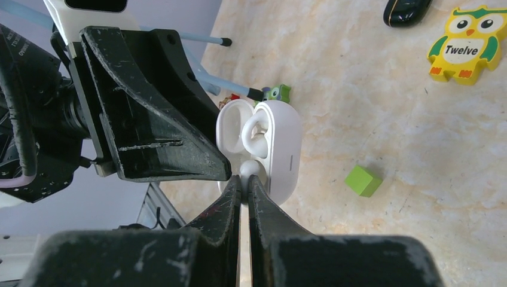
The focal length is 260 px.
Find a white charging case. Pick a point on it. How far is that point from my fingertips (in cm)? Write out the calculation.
Where the fingertips would meet: pixel (246, 181), depth ≈ 14.9 cm
White charging case: pixel (284, 131), depth ≈ 13.8 cm
Forward = object depth − fingertip depth = 13.8 − 14.9 = -1.1 cm
Right of the fingertips ≈ 2.0 cm
Down from the fingertips ≈ -2.8 cm
Total distance = √(forward² + right² + down²) = √((-1.1)² + 2.0² + (-2.8)²) = 3.6 cm
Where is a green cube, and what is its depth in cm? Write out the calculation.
Position in the image: (363, 182)
Edge pixels: (350, 172), (375, 190)
Size in pixels = √((375 − 350)² + (190 − 172)²) = 31 px
True size ≈ 3.3 cm
Depth = focal length × true size ÷ size in pixels = 260 × 3.3 ÷ 31 = 27.7 cm
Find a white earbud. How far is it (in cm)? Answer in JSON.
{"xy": [254, 143], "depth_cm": 14.3}
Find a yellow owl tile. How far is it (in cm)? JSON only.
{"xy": [465, 52], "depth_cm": 23.9}
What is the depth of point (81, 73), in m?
0.167
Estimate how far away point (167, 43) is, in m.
0.189
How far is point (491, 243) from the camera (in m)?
0.212
